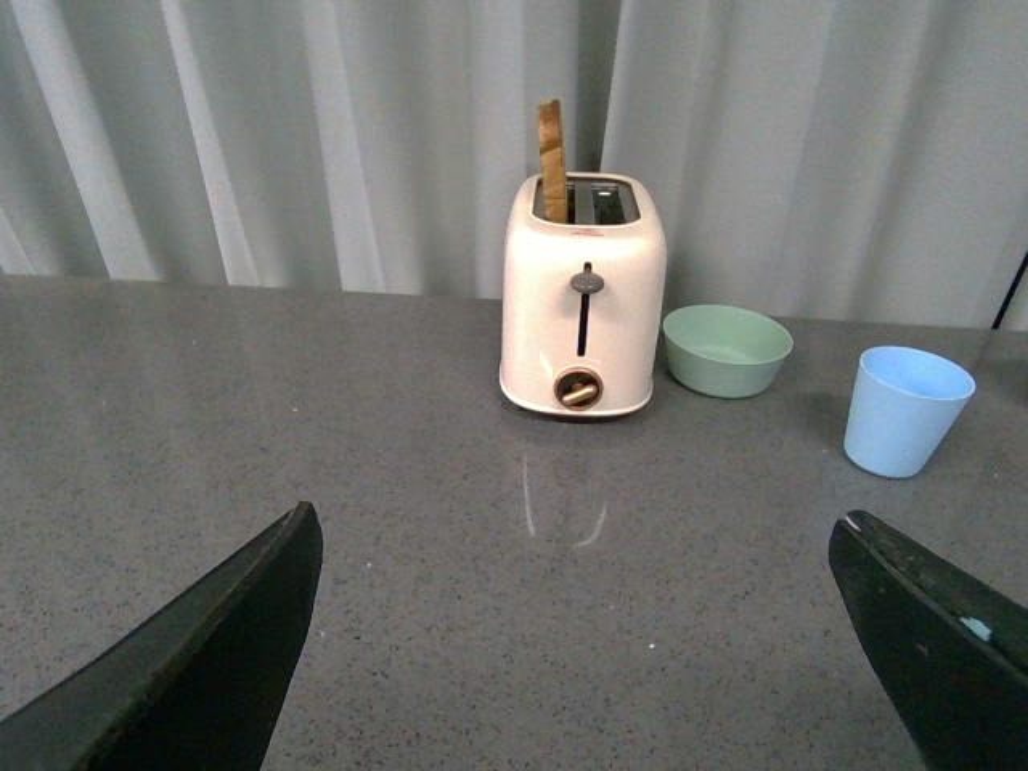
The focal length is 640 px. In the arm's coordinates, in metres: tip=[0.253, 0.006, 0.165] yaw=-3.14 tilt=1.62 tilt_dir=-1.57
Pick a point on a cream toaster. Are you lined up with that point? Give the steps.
Cream toaster: pixel (580, 297)
Where the gripper would land, going straight down: below the image
Offset right in the image: about 0.045 m
Offset up in the image: about 0.380 m
Image right, in the arm's axes = (cos(yaw), sin(yaw)) = (cos(-3.14), sin(-3.14)) = (-1.000, -0.002)
Image up, in the arm's axes = (-sin(yaw), cos(yaw)) = (0.002, -1.000)
Move = offset right * image right + offset up * image up = 0.045 * (-1.000, -0.002) + 0.380 * (0.002, -1.000) = (-0.044, -0.380) m
Target = tip + move = (0.253, 0.006) + (-0.044, -0.380) = (0.209, -0.374) m
Distance to move = sqrt((-0.044)^2 + (-0.380)^2) = 0.383 m
Lined up (within 0.02 m)? 0.383 >= 0.02, so no
